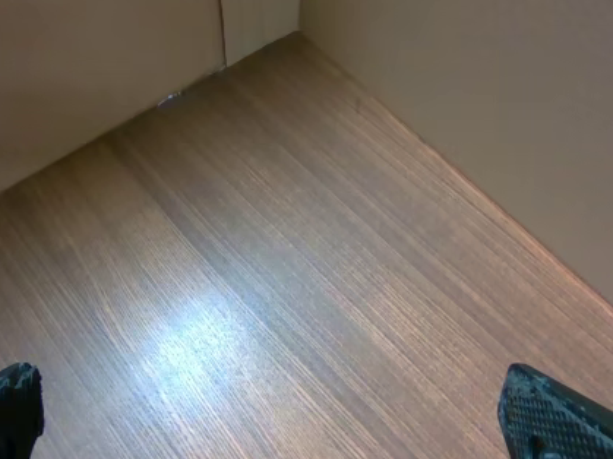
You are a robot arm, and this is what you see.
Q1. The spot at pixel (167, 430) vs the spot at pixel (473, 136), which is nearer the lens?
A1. the spot at pixel (167, 430)

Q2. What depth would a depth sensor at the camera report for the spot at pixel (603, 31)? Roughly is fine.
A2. 33 centimeters

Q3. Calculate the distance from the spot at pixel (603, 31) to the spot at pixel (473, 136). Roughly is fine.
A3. 16 centimeters

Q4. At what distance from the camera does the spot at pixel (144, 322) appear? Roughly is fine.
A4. 43 centimeters

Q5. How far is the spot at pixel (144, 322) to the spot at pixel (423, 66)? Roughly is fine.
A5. 37 centimeters

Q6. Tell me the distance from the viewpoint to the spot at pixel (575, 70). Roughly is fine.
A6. 36 centimeters

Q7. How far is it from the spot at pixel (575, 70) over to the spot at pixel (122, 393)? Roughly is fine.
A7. 45 centimeters

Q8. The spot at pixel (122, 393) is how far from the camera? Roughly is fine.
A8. 40 centimeters

